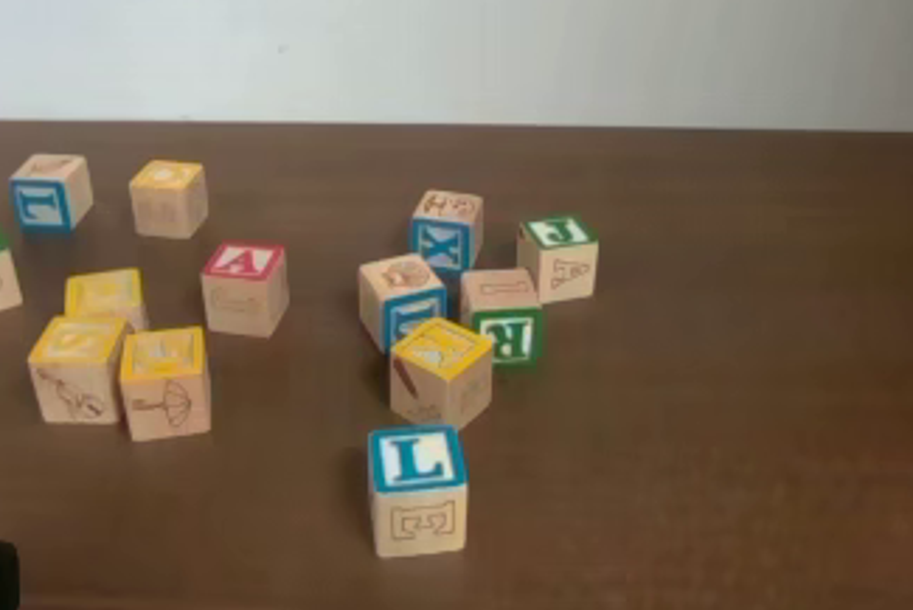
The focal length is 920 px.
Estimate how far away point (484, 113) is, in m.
0.633
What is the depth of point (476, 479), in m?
0.339
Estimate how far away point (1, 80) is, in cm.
61.6
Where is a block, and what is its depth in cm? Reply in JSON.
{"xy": [419, 459], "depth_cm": 30.4}
